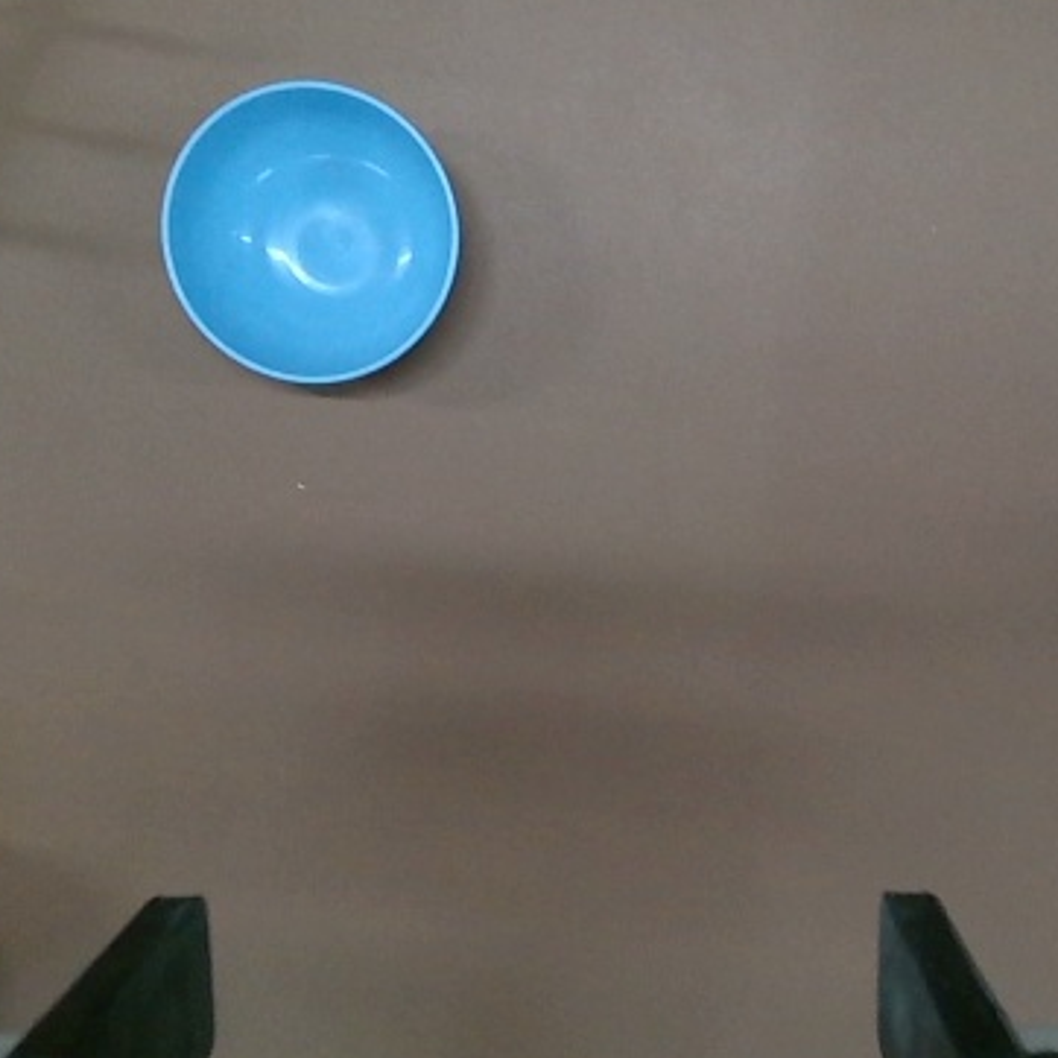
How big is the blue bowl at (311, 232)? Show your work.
True span ≈ 13.6 cm
Opposite edges: (311, 83), (311, 384)
Apparent span = 384 - 83 = 301 px
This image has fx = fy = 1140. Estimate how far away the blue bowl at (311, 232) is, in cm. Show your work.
Depth = focal length · true span / apparent span = 1140 · 13.6 / 301 = 51.5 cm
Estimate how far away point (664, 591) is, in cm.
58.7
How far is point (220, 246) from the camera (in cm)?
53.2
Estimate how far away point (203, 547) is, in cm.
58.1
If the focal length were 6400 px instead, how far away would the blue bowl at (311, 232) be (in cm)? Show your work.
Depth = focal length · true span / apparent span = 6400 · 13.6 / 301 = 289.2 cm
